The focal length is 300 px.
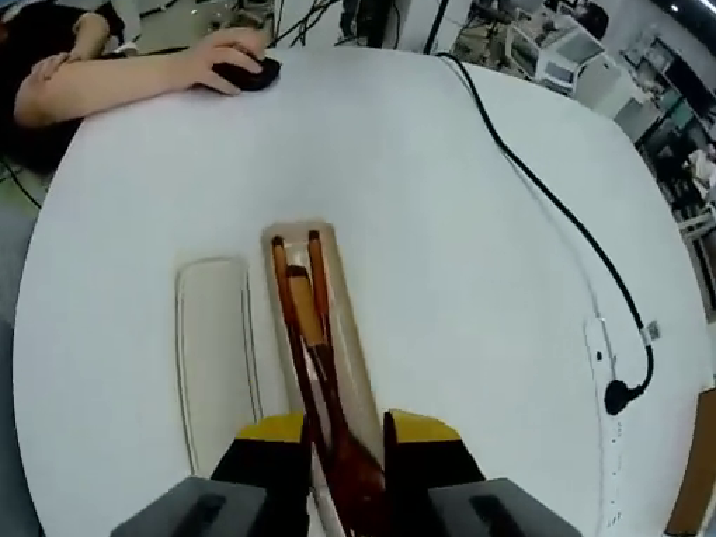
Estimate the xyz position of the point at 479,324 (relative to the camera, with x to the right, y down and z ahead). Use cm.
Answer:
(9.4, 4.2, 21.2)

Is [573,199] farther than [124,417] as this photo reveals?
Yes

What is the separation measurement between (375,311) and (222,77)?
30.2 centimetres

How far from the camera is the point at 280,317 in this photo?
0.626ft

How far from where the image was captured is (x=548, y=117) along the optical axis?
15.18 inches

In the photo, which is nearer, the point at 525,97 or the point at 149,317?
the point at 149,317

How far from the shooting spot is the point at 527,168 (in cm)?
27.9

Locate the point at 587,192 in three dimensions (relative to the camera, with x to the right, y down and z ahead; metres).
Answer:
(0.327, -0.110, 0.318)

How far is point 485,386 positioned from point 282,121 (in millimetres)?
301

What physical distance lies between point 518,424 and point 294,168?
0.282 meters

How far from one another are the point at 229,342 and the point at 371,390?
0.097 metres

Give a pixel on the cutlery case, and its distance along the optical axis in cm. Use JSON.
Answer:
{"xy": [323, 375], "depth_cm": 17.0}

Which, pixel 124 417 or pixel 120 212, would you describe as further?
pixel 120 212

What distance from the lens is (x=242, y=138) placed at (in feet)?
0.831

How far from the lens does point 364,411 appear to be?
16.3cm

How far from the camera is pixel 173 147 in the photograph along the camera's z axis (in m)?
0.240

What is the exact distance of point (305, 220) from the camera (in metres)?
0.224

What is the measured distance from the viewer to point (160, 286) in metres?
0.185
